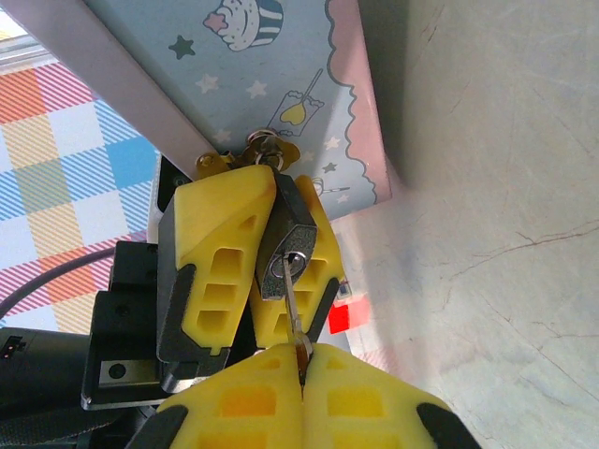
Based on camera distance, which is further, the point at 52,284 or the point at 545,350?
the point at 52,284

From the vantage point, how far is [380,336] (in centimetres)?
36.5

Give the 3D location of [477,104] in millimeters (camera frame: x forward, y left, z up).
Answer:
(118, -59, 39)

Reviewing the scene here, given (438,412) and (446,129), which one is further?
(446,129)

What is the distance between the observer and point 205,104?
12.3cm

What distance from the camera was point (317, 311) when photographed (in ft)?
0.46

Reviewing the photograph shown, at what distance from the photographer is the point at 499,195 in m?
0.12

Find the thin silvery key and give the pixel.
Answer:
(293, 313)

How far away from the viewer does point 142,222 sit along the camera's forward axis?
0.69 metres

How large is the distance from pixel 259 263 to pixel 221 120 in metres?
0.05

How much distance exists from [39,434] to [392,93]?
242 mm

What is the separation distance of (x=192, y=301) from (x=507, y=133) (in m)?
0.11

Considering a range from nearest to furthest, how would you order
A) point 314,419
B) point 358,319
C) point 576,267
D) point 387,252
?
point 314,419 < point 576,267 < point 387,252 < point 358,319

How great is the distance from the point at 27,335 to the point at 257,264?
0.16 m

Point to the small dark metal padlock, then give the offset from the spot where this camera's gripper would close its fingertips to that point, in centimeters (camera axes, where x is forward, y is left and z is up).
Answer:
[284,254], offset (2.0, 0.5, 2.6)

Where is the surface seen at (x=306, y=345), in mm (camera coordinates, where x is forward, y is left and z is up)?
(87, -3, -28)

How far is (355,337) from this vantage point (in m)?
0.55

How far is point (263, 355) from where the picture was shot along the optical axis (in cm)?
8.3

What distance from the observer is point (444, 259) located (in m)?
0.17
